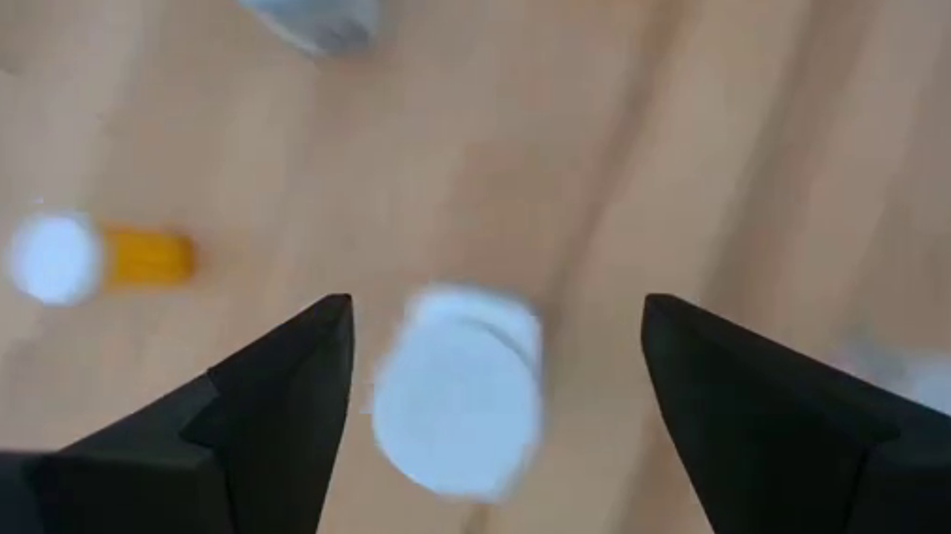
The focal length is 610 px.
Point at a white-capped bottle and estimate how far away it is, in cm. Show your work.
Location: (457, 393)
Edge pixels: (442, 493), (478, 289)
Apparent size = √((478 - 442)² + (493 - 289)²) = 207 px
Real size ≈ 5.2 cm
Depth = focal length × real size / apparent size = 610 × 5.2 / 207 = 15.3 cm
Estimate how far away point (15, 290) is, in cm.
24.9
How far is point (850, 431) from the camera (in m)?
0.059
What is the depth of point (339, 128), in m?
0.235
